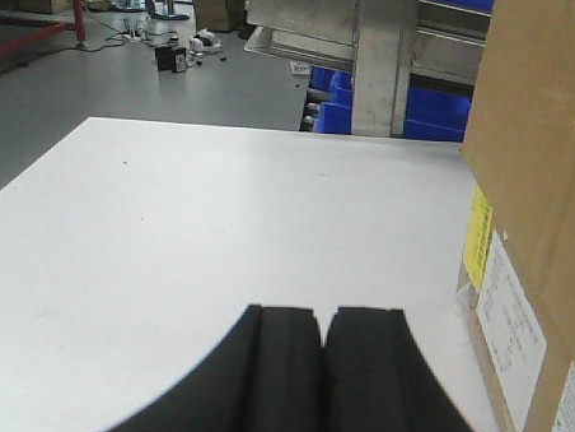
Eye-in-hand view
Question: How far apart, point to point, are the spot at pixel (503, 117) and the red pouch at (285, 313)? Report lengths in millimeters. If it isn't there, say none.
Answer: none

